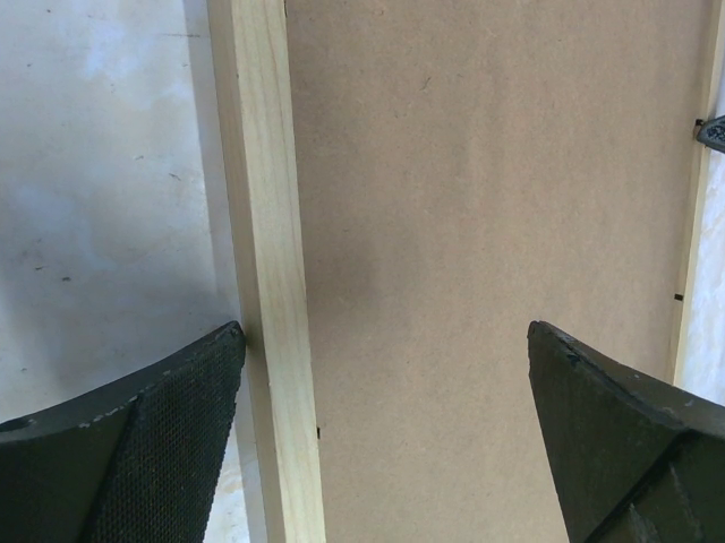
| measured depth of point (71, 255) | 12.4 cm |
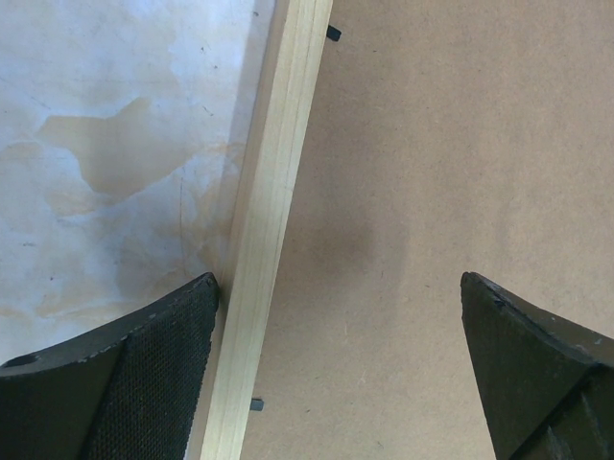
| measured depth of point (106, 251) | 14.0 cm |
